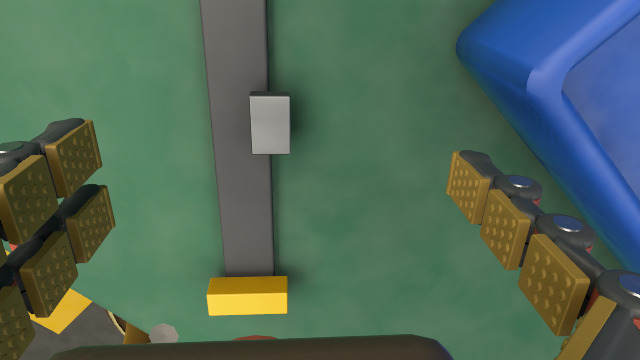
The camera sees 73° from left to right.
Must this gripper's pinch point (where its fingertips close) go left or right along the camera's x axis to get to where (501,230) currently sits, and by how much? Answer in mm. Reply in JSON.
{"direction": "right", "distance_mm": 70}

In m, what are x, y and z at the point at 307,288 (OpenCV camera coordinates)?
(-0.009, 0.080, 0.316)

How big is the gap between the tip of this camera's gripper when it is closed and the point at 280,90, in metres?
0.094

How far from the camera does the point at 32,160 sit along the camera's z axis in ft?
0.395

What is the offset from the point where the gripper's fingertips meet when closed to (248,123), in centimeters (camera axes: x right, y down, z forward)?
(-2.6, -3.0, 8.0)

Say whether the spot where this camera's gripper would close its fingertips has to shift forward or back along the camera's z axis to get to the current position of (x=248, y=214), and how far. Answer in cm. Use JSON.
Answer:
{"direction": "forward", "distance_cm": 10.7}

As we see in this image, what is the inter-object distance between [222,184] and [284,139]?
0.054 metres

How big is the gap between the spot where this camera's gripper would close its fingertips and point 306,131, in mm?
97

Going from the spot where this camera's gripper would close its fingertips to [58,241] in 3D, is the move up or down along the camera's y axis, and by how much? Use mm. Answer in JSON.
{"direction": "down", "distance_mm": 22}

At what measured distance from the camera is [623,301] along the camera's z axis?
9.2cm

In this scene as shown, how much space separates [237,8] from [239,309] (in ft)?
0.605

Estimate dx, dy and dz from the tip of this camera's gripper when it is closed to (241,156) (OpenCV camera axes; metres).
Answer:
(-0.032, -0.011, 0.089)

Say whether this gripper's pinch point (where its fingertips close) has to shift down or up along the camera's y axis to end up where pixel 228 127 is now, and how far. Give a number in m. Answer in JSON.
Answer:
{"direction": "up", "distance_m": 0.027}

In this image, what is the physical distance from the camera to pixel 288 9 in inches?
9.03

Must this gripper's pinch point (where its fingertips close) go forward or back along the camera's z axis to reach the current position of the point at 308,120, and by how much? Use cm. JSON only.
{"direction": "forward", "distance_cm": 9.0}

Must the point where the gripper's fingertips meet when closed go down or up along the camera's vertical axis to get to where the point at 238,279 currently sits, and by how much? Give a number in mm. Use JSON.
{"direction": "down", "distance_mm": 70}

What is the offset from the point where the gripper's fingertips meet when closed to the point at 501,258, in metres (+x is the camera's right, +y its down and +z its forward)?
(0.070, 0.027, -0.037)

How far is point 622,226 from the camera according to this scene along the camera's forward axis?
201mm

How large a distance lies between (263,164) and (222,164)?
0.080 feet

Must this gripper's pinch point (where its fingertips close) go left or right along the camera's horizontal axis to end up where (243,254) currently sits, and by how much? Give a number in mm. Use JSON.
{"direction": "left", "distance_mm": 36}
